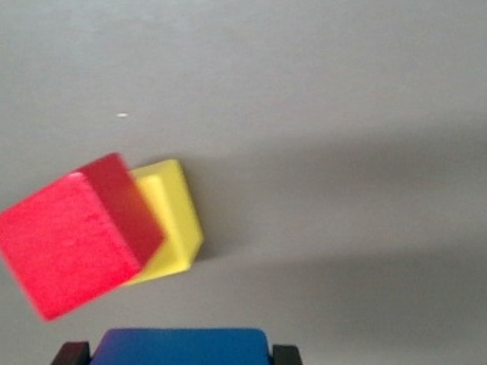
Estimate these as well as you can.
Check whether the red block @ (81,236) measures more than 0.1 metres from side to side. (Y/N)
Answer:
N
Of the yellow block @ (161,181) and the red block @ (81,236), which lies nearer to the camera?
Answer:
It looks like the red block is nearer.
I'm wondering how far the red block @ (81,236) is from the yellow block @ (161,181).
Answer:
Approximately 5.5 centimetres.
